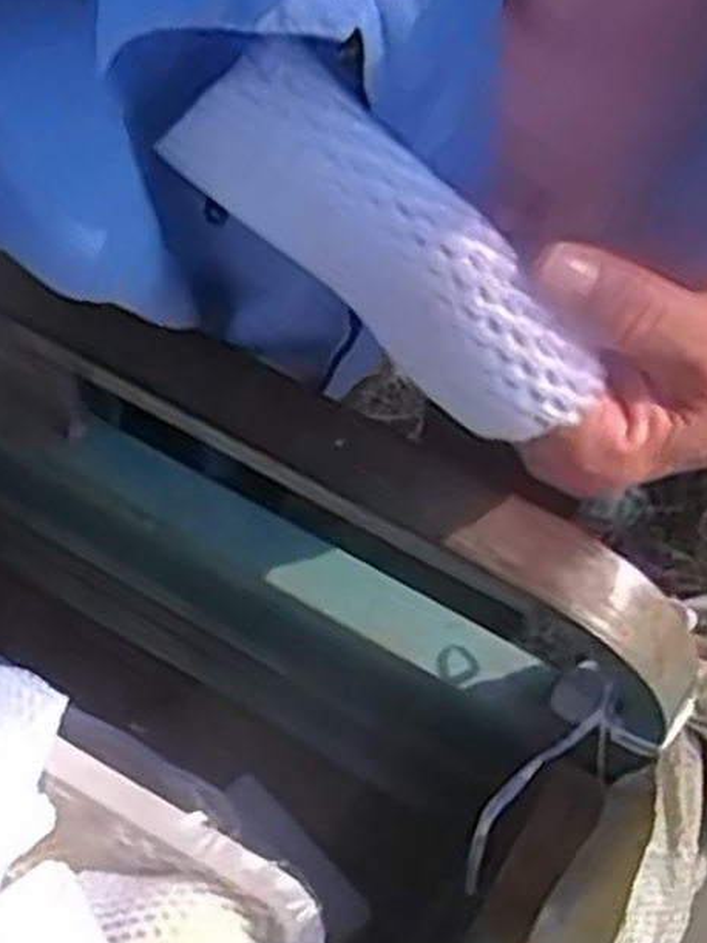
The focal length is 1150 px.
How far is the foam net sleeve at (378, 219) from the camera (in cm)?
30.6
